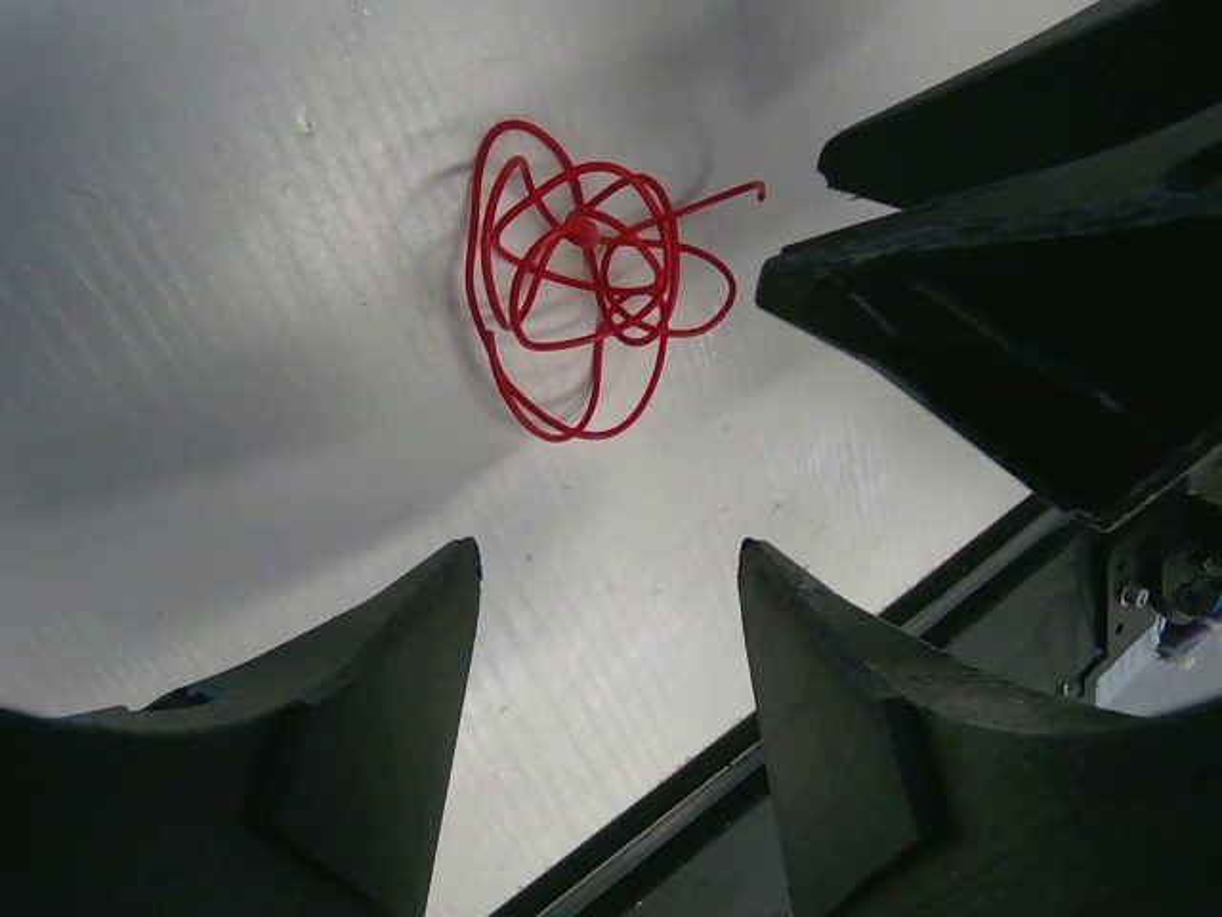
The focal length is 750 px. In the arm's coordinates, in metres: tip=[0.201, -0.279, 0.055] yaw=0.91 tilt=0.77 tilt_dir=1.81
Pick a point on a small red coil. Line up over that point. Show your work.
Small red coil: at (634, 314)
Where the gripper would land: (513, 491)
Error right in the image ~ 0.025 m
Error up in the image ~ 0.044 m
Image right, in the arm's axes = (cos(yaw), sin(yaw)) = (cos(0.91), sin(0.91)) = (0.614, 0.790)
Image up, in the arm's axes = (-sin(yaw), cos(yaw)) = (-0.790, 0.614)
Move = error right * image right + error up * image up = 0.025 * (0.614, 0.790) + 0.044 * (-0.790, 0.614) = (-0.019, 0.047) m
Target = tip + move = (0.201, -0.279) + (-0.019, 0.047) = (0.182, -0.232) m
Length of the move = sqrt((-0.019)**2 + 0.047**2) = 0.051 m
Lined up already (within 0.02 m)? 0.051 >= 0.02, so no
